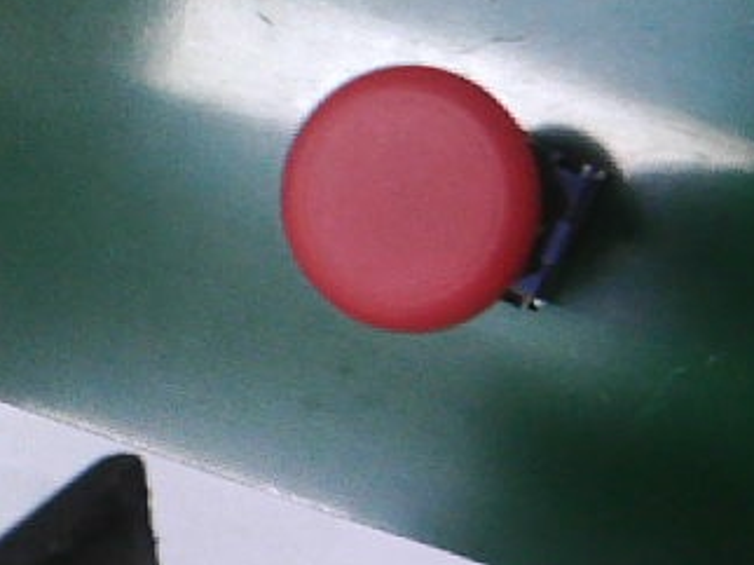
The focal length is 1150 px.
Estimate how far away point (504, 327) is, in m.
0.234
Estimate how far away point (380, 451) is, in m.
0.239
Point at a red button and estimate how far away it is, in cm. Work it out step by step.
Pixel: (410, 177)
Edges: (412, 66), (412, 329)
Apparent size = 329 − 66 = 263 px
Actual size ≈ 3.5 cm
Distance from the camera = focal length × actual size / apparent size = 1150 × 3.5 / 263 = 15.3 cm
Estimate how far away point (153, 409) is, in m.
0.247
